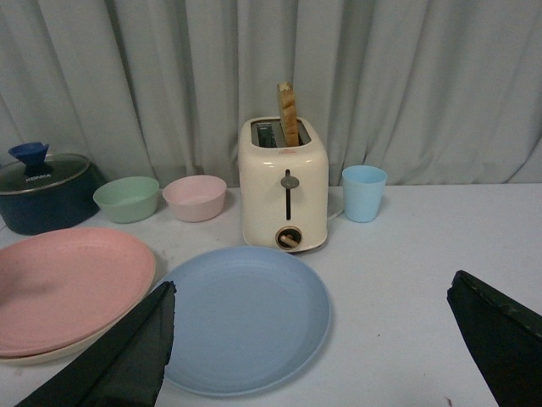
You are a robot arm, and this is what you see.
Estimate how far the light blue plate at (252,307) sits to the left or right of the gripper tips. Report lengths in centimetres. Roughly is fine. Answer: 3 left
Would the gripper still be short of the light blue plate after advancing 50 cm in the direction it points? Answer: no
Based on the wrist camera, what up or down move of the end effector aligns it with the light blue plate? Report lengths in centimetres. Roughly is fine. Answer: 26 down
